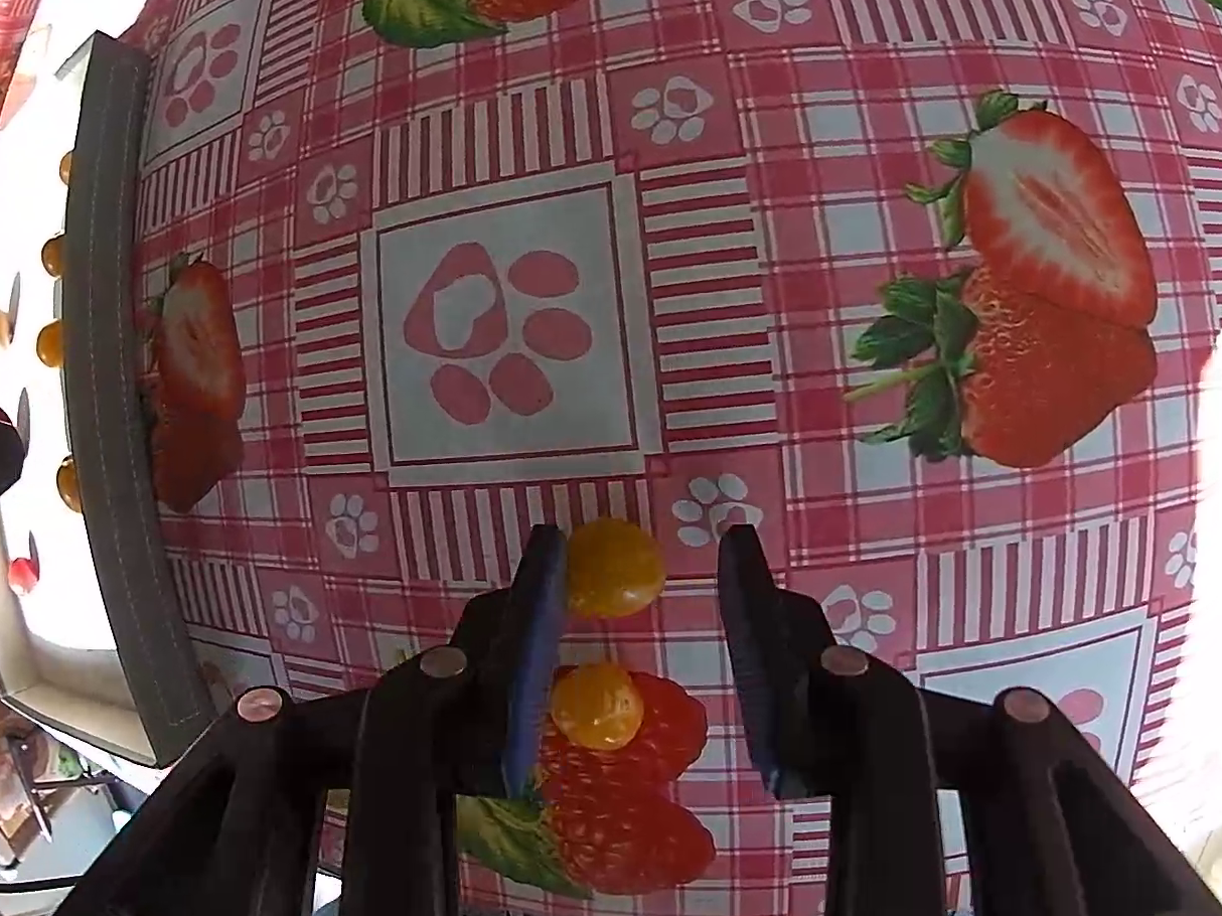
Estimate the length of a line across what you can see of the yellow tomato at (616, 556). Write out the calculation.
Actual size ≈ 2.1 cm
Opposite edges: (616, 518), (616, 616)
Apparent size = 616 - 518 = 98 px
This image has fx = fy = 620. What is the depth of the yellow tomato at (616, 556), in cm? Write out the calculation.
Depth = focal length * actual size / apparent size = 620 * 2.1 / 98 = 13.3 cm
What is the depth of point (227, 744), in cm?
5.7
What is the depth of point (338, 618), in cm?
15.4
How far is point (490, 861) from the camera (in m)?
0.142
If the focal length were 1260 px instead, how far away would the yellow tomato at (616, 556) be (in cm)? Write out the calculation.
Depth = focal length * actual size / apparent size = 1260 * 2.1 / 98 = 27.0 cm
